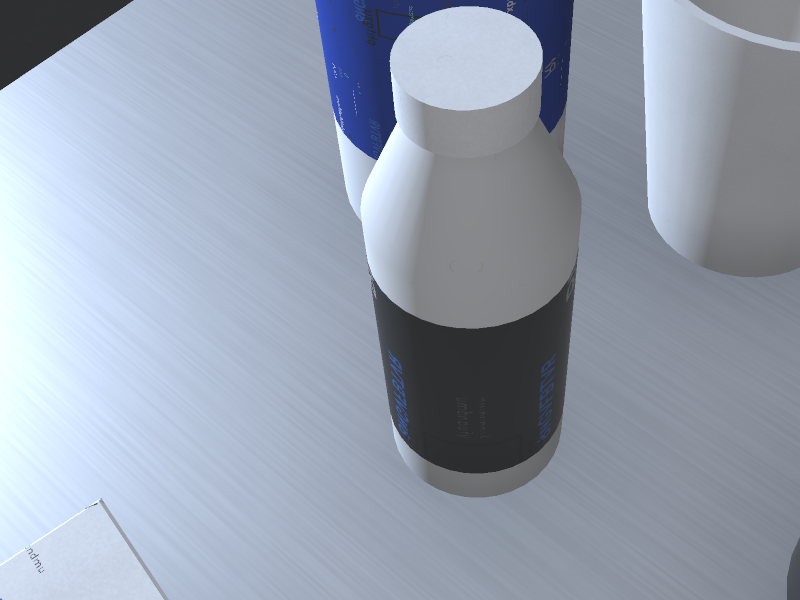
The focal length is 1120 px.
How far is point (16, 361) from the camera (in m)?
0.359
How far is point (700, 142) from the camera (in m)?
0.313
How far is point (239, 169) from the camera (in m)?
0.402
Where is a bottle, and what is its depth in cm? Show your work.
Position in the image: (472, 254)
Opposite edges: (368, 266), (578, 237)
Apparent size = √((578 - 368)² + (266 - 237)²) = 212 px
Real size ≈ 4.8 cm
Distance = focal length × real size / apparent size = 1120 × 4.8 / 212 = 25.4 cm
